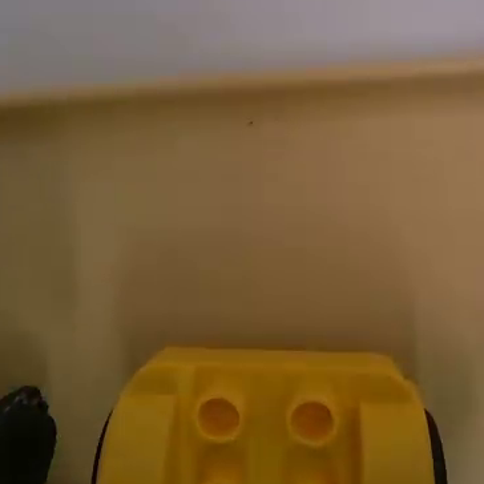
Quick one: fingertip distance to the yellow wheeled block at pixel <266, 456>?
~0.3 inches

